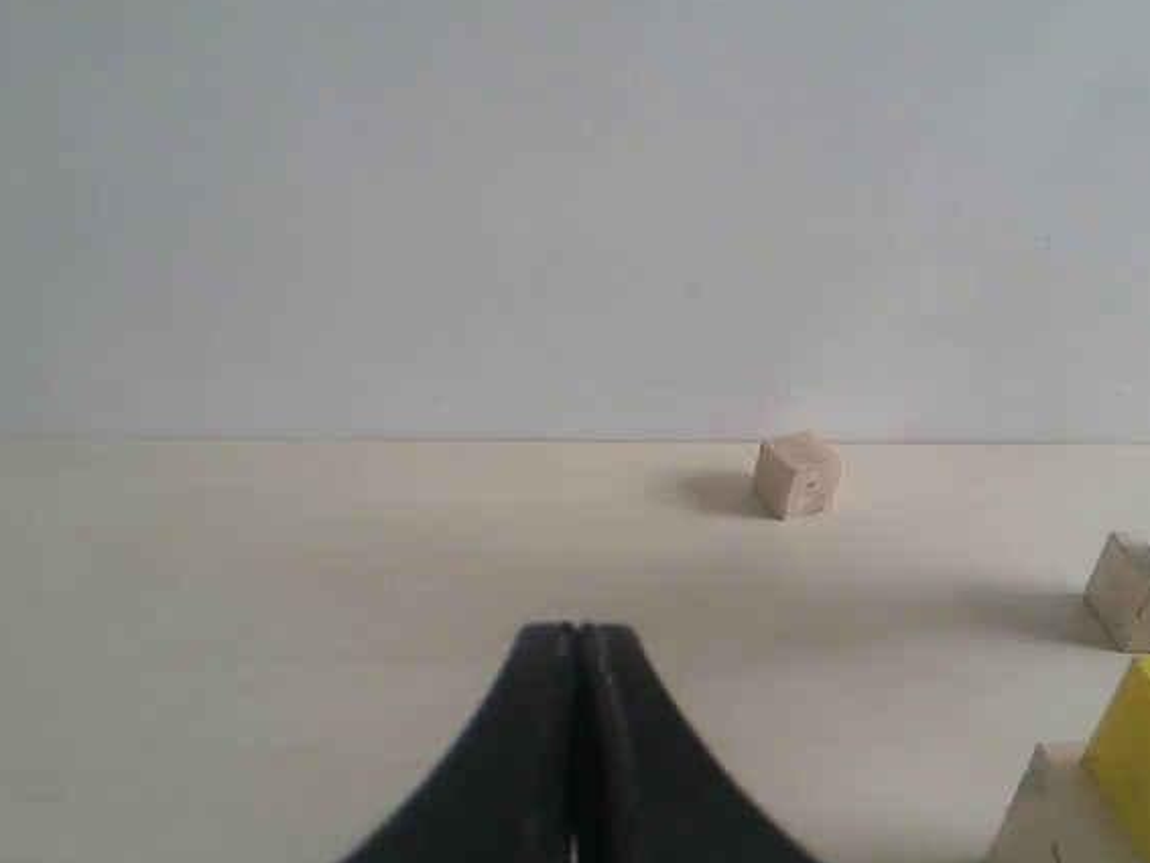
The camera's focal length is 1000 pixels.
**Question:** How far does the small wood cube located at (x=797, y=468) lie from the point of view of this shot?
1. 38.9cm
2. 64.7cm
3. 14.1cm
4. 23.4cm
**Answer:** 2. 64.7cm

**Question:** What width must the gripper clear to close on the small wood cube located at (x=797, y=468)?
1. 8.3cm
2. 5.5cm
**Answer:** 2. 5.5cm

